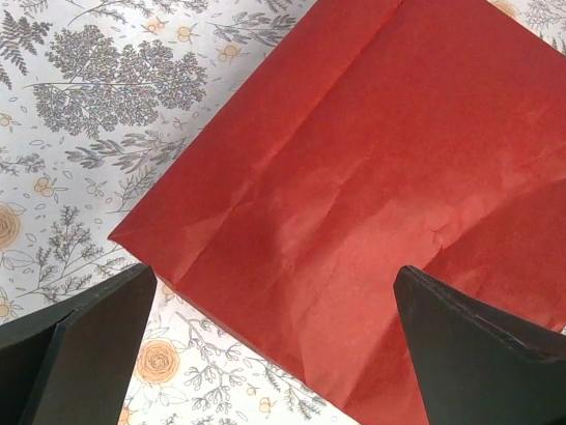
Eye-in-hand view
1. Figure out the distance from the fingertips to the red paper at pixel x=411, y=130. In inches, please. Number only.
6.8
